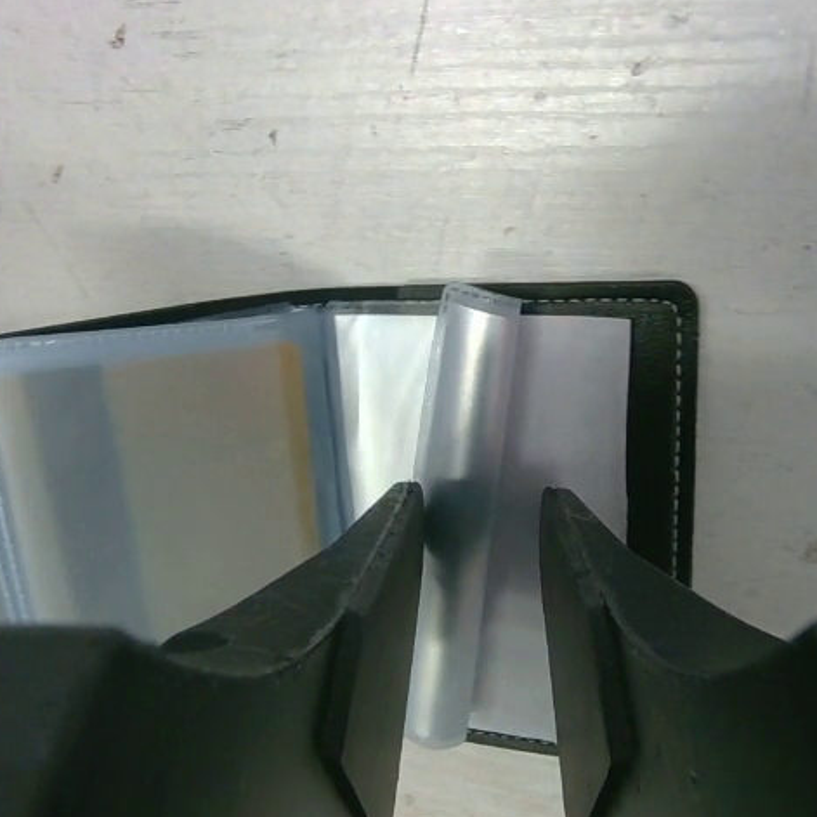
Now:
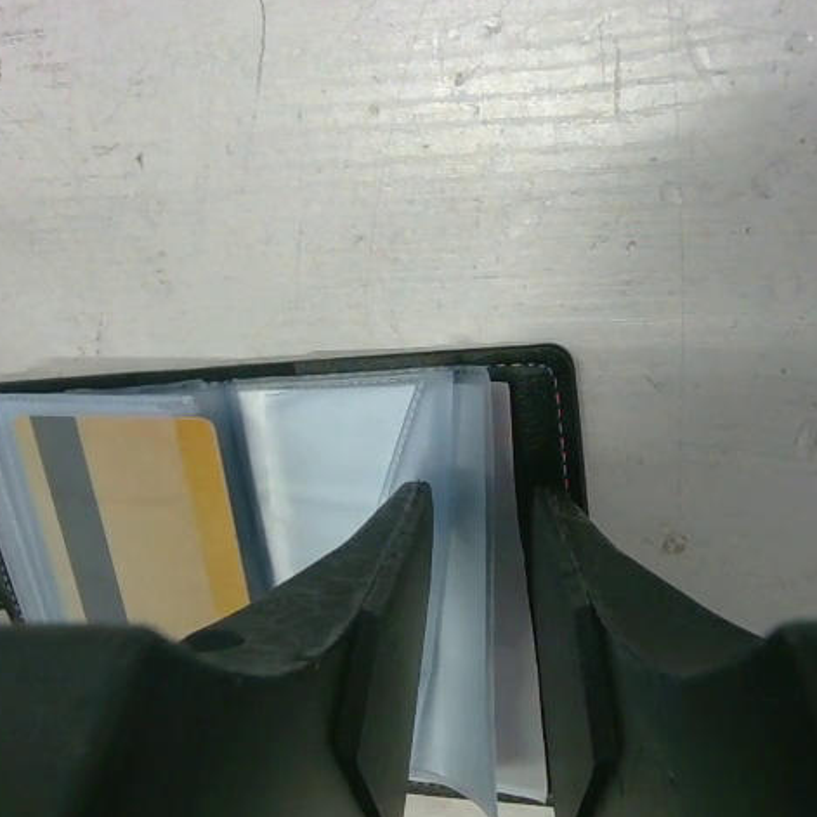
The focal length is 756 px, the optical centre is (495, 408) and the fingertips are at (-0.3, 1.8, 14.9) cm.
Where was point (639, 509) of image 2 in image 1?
[782, 516]
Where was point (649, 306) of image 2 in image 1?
out of view
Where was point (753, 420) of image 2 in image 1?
out of view
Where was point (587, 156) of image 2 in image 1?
[768, 156]
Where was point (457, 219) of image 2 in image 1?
[620, 214]
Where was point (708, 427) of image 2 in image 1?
out of view
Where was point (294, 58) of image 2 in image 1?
[456, 37]
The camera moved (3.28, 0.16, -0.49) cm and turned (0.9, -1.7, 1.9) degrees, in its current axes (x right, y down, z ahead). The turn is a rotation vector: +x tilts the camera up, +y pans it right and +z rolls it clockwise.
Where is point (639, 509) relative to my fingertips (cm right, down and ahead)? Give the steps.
Same point in image 1: (782, 516)
Lens distortion: small
Without the rotation = (782, 516) rotated by (-0.9, 1.7, -1.9) degrees = (812, 519)
Disparity in x = 812 - 639 = 173 px
Pixels from centre = 812 - 495 = 317 px
Depth = (focal length * move right - pixels from centre * move ahead) / disparity = (756 * 3.28 - 317 * (-0.49)) / 173 = (2479.68 - (-155.33)) / 173 = 2635.01 / 173 = 15.2 cm
Right of the camera = (x - centre x) * depth / focal length = (639 - 495) * 15.2 / 756 = 2.9 cm
Down from the camera = (y - centre y) * depth / focal length = (509 - 408) * 15.2 / 756 = 2.0 cm
Offset = (right, down, depth) - fingertips = (2.9, 2.0, 15.2) - (-0.3, 1.8, 14.9) = (3.2, 0.2, 0.3) cm
If I closed now, would that point be between the fingertips? maybe
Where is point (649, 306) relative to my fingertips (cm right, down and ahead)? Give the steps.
Same point in image 1: out of view, so can't triangulate
Depth by eye ~ 13.7 cm
Right of the camera = (x - centre x) * depth / focal length = (649 - 495) * 13.7 / 756 = 2.8 cm
Down from the camera = (y - centre y) * depth / focal length = (306 - 408) * 13.7 / 756 = -1.8 cm
Offset = (right, down, depth) - fingertips = (2.8, -1.8, 13.7) - (-0.3, 1.8, 14.9) = (3.1, -3.6, -1.2) cm
If I closed now, would that point be between the fingertips? no
